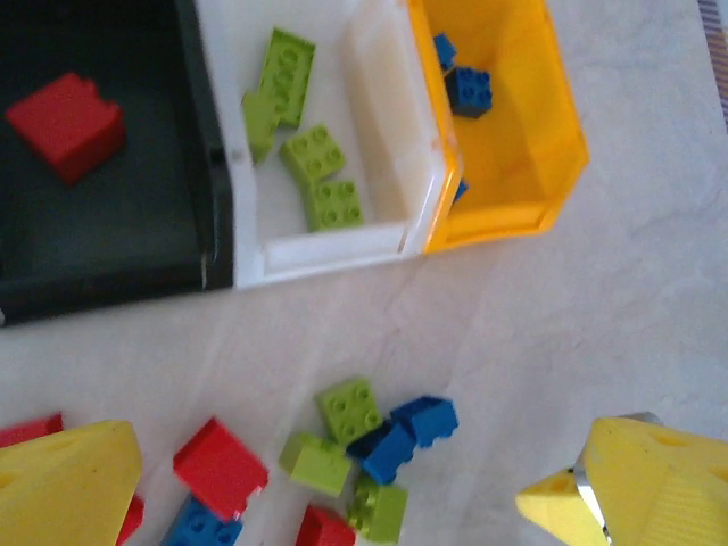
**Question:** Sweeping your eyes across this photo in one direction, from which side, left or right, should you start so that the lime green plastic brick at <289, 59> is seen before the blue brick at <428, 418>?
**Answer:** left

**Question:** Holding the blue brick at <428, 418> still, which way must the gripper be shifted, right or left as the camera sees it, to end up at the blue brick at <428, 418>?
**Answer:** right

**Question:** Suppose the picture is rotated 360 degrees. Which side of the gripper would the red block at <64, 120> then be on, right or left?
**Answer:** left

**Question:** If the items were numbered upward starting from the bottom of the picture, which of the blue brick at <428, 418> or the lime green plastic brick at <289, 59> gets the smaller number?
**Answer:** the blue brick

